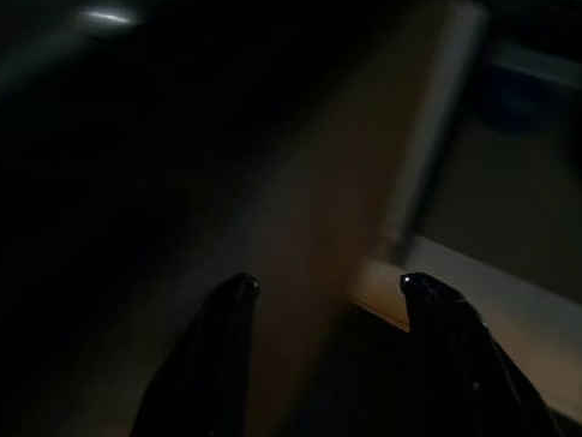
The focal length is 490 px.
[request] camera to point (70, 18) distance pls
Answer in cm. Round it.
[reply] 63
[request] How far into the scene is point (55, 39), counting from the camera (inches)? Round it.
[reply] 25
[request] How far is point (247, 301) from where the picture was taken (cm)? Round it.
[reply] 10
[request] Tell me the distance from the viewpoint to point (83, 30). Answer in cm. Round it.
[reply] 66
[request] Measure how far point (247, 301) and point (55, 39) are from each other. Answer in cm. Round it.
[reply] 65
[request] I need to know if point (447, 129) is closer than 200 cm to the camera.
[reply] Yep.
